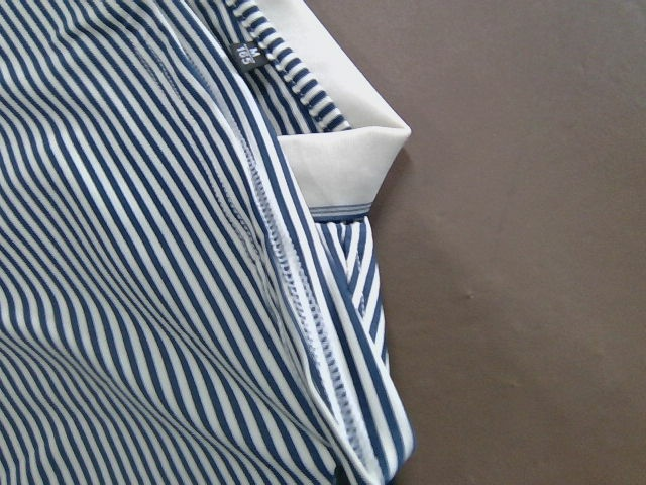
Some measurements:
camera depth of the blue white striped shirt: 0.205 m
